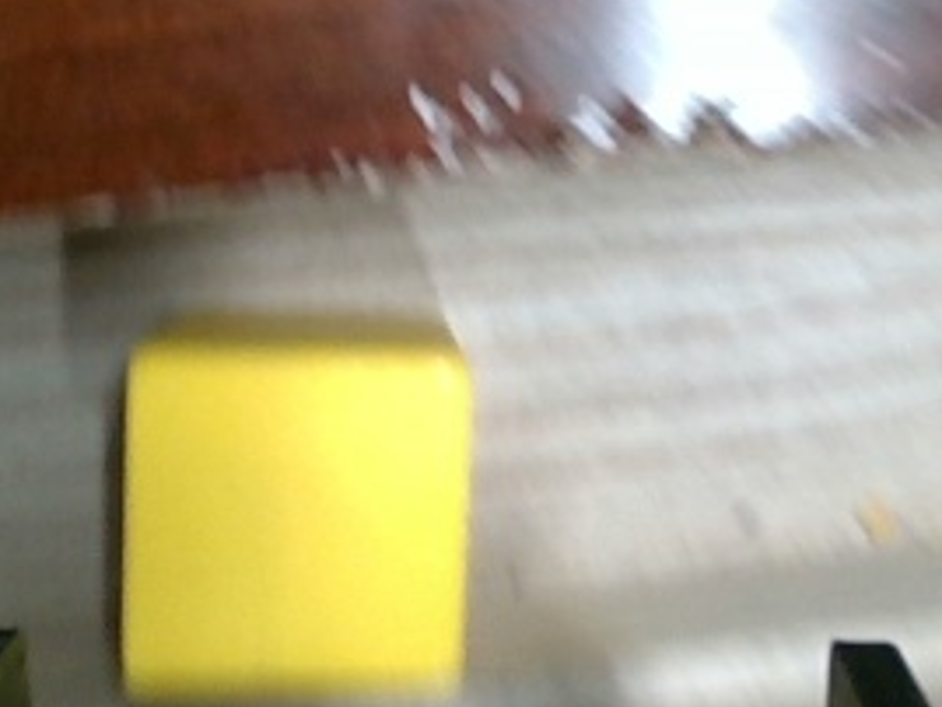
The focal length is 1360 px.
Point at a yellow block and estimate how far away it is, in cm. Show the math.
Pixel: (292, 446)
Opposite edges: (124, 509), (467, 509)
Size in the image = 467 - 124 = 343 px
Real size ≈ 5.1 cm
Distance = focal length × real size / size in the image = 1360 × 5.1 / 343 = 20.2 cm
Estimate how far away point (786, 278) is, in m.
0.253
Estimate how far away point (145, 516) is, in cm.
20.2
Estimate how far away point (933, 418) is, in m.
0.257
